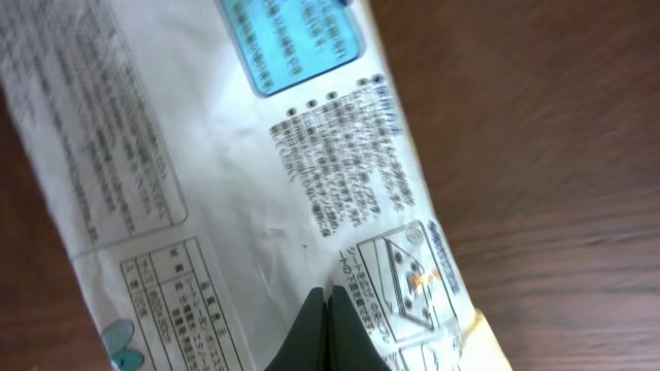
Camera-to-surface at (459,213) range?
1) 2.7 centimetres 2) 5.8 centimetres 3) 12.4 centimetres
3

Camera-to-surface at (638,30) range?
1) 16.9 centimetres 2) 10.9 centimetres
2

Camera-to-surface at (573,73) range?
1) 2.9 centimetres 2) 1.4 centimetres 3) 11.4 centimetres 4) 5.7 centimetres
3

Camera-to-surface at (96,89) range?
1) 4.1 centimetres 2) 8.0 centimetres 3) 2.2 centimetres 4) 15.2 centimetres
4

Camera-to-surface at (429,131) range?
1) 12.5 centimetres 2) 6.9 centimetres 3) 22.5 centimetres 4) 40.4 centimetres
1

